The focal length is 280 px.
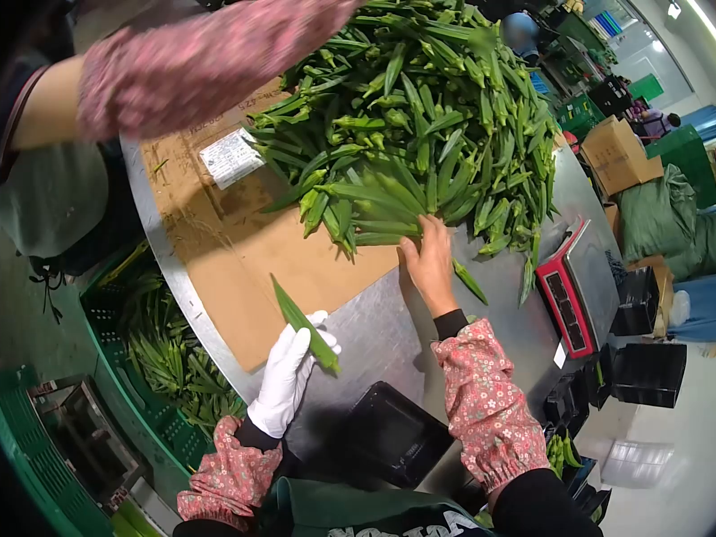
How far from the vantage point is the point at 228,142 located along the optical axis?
16.83 inches

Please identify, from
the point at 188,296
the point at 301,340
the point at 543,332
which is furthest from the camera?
the point at 543,332

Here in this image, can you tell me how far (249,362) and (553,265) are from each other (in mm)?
635

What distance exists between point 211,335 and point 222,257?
123 millimetres

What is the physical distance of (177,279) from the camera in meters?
0.374

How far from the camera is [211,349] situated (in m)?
0.373

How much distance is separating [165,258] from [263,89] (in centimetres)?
38.1

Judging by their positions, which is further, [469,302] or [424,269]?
[469,302]

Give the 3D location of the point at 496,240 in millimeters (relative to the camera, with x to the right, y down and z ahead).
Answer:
(281, -57, 507)

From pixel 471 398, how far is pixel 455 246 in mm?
302

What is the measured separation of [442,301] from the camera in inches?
14.88

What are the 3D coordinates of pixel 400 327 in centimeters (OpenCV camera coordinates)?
(7.1, 10.1, 45.6)

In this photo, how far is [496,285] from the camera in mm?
532

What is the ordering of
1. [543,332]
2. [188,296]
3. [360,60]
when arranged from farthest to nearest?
[543,332], [360,60], [188,296]

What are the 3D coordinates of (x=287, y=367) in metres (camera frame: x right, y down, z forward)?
(-0.085, 0.116, 0.303)

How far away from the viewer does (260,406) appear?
0.961 feet

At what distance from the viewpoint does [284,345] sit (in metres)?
0.325

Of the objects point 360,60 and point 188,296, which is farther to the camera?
point 360,60

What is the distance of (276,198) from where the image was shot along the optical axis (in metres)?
0.432

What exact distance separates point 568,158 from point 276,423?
3.671 ft

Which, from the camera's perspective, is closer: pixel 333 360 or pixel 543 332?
pixel 333 360

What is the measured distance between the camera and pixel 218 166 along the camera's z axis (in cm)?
41.6

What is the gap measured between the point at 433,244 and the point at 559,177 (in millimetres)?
653
